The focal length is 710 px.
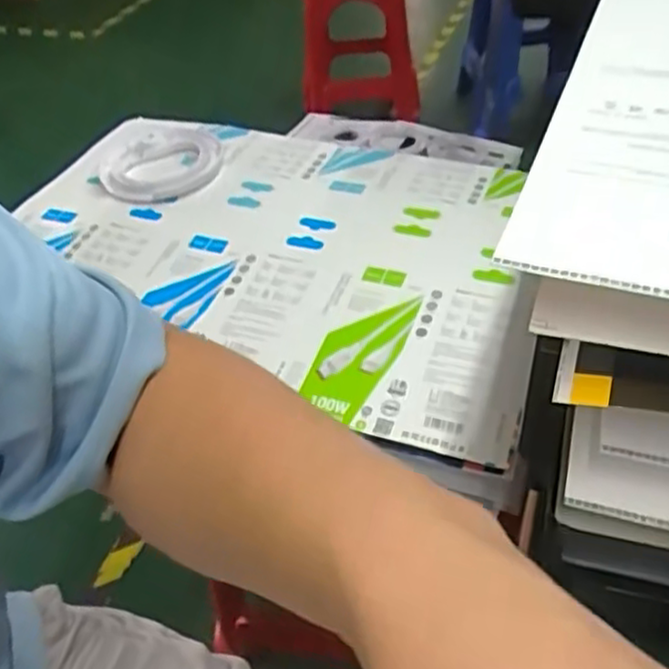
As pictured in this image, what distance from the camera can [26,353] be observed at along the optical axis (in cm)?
27.2

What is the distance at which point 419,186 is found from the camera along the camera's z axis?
2.379 ft

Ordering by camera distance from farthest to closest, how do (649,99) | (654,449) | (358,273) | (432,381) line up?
(358,273) → (432,381) → (649,99) → (654,449)

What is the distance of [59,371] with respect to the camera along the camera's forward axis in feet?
0.938

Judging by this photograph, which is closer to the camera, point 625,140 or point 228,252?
point 625,140

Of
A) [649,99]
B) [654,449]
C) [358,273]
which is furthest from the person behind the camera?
[358,273]

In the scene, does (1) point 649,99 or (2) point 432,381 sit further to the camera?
(2) point 432,381

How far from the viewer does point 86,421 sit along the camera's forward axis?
30.9cm

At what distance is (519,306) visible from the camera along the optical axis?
0.575 metres

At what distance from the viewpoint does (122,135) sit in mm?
821

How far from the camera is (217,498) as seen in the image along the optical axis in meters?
0.262

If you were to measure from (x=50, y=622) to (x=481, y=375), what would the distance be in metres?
0.348

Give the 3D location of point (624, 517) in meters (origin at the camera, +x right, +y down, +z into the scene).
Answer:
(0.113, 0.071, 0.278)

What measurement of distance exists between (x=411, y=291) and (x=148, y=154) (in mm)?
363

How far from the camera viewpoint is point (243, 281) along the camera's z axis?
0.646m

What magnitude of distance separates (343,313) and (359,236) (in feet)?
0.317

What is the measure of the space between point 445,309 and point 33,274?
14.98 inches

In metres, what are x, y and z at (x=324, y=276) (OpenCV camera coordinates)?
(-0.009, -0.052, 0.637)

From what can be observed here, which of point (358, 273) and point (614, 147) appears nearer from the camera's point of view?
point (614, 147)

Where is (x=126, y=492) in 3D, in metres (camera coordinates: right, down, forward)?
(-0.094, 0.071, 0.321)

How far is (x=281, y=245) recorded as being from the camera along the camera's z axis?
670mm

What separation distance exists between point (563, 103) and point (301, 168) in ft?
1.584

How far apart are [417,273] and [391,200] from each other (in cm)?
12.1
